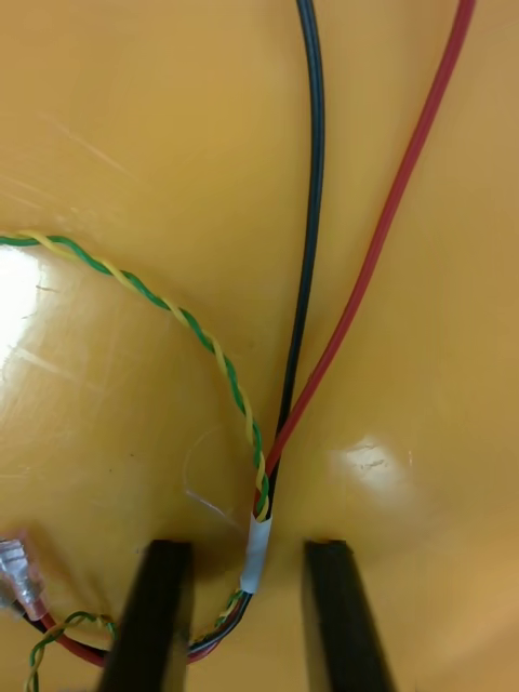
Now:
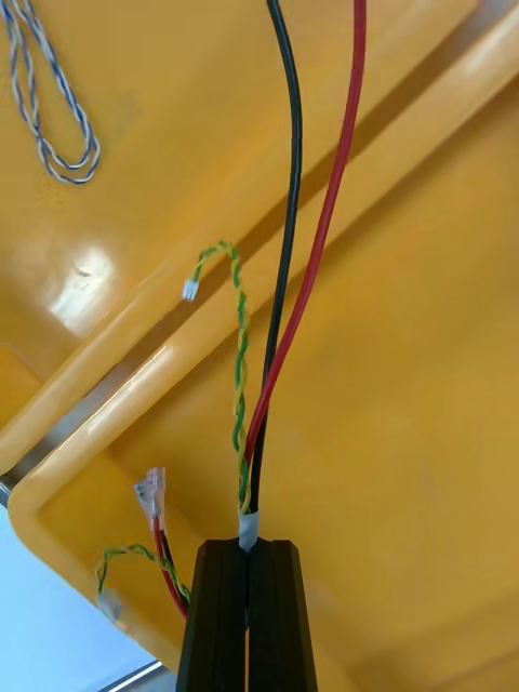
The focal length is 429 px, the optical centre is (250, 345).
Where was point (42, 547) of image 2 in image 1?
out of view
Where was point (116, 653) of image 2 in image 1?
out of view
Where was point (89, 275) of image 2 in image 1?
out of view
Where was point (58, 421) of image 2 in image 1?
out of view
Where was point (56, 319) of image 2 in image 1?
out of view
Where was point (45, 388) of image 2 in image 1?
out of view
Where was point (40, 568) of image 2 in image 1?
out of view
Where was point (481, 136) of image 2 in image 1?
out of view
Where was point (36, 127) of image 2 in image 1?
out of view
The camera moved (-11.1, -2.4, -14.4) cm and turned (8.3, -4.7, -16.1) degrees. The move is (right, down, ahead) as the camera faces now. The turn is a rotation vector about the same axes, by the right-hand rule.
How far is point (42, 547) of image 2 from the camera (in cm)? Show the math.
Match in image 1: out of view, so can't triangulate
Depth by eye ≈ 20.3 cm
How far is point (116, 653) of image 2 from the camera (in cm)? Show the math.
Match in image 1: out of view, so can't triangulate
Depth by eye ≈ 31.4 cm
